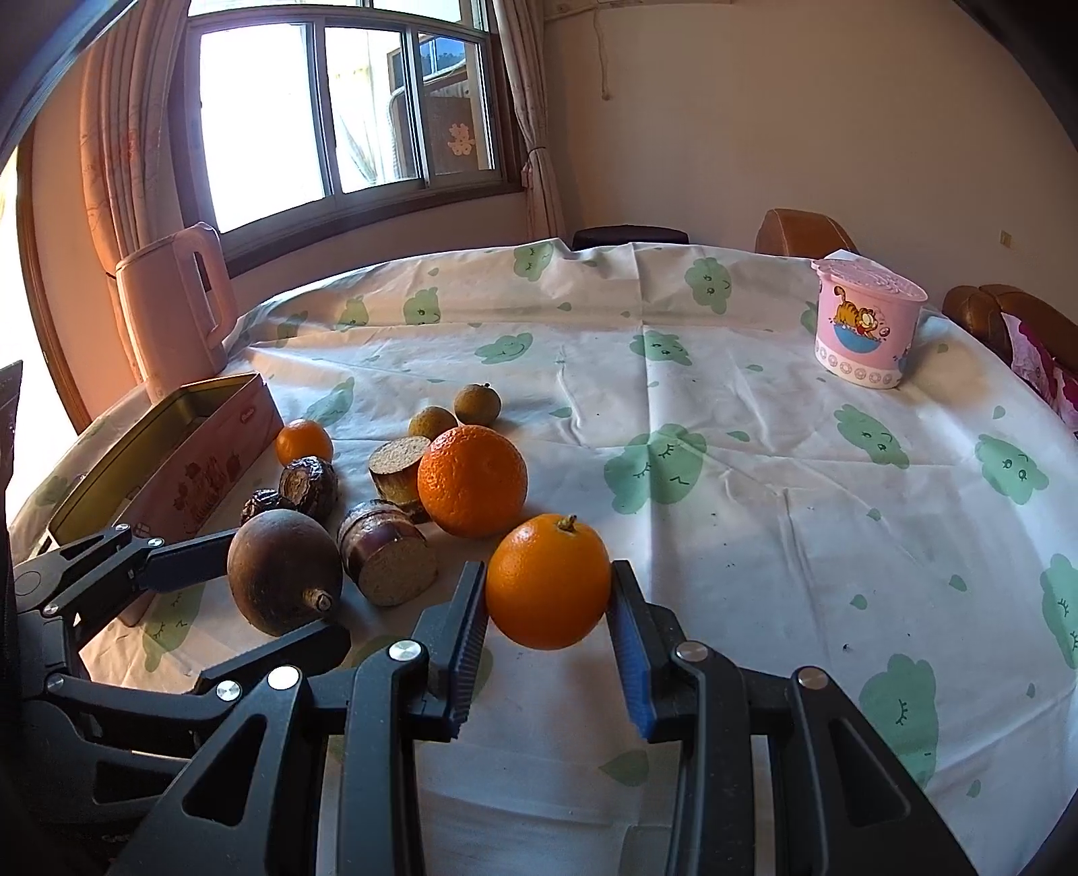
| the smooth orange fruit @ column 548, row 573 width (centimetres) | 3 |
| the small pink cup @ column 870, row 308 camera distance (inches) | 8 |
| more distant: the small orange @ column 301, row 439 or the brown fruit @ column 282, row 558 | small orange |
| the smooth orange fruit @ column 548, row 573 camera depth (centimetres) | 10 |
